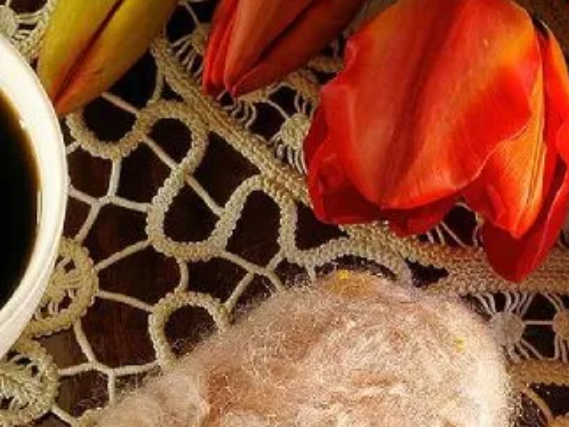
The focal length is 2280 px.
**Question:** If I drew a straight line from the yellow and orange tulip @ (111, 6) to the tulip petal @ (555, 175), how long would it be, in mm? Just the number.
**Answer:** 128

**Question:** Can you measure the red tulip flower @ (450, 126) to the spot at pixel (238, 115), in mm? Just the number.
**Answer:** 105

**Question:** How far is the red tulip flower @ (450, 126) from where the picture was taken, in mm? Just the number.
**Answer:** 554

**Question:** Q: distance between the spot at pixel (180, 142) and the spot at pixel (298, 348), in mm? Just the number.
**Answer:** 92

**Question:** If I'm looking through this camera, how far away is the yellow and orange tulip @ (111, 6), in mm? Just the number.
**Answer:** 605

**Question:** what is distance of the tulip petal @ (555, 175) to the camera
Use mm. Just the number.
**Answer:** 578

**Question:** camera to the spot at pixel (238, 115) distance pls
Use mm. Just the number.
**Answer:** 641

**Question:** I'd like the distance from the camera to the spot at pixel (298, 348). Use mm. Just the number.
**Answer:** 583

